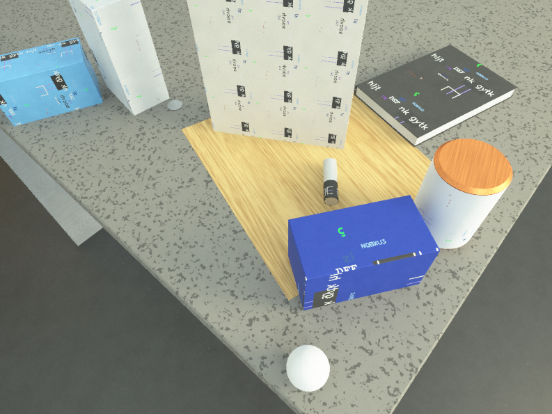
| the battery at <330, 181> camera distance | 0.494 m |
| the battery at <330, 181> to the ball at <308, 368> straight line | 0.232 m |
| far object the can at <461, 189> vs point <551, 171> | point <551, 171> |
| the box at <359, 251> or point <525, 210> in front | the box at <359, 251> |
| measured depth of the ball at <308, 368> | 0.345 m |
